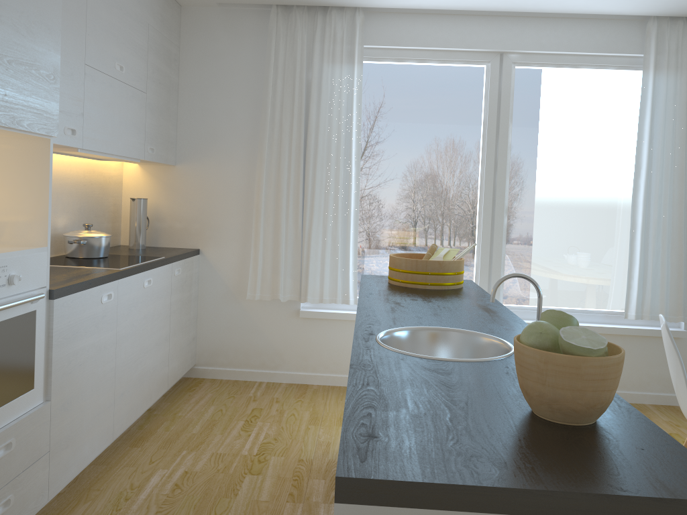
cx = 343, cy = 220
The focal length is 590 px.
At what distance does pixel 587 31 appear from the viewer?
417 centimetres

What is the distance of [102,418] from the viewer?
2.84m

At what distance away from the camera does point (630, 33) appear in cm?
415

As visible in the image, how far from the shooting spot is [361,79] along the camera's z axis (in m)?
4.23

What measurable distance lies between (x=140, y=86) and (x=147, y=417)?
200cm

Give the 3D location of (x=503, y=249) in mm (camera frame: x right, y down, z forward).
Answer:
(1164, 212, 4321)

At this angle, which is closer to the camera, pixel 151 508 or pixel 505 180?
pixel 151 508

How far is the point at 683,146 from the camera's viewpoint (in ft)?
13.4

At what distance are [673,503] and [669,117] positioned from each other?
3.85 metres

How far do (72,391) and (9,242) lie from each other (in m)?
0.69

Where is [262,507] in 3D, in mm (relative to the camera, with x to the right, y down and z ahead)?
(-352, 1253, 2584)

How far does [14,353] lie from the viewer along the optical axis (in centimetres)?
213

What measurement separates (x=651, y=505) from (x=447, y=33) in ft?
12.5

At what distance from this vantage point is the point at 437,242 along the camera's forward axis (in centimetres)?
436

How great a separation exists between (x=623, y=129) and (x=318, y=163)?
221cm

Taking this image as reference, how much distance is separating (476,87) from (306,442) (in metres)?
2.69

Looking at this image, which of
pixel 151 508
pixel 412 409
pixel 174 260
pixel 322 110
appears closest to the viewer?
pixel 412 409

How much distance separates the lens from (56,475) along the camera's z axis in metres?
2.43

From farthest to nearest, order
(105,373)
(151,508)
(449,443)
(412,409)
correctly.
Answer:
(105,373) > (151,508) > (412,409) > (449,443)

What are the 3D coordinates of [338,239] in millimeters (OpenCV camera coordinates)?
(-35, 134, 4186)

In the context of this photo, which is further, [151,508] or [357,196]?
[357,196]

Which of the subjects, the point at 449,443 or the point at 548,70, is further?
the point at 548,70

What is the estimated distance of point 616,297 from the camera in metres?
4.31
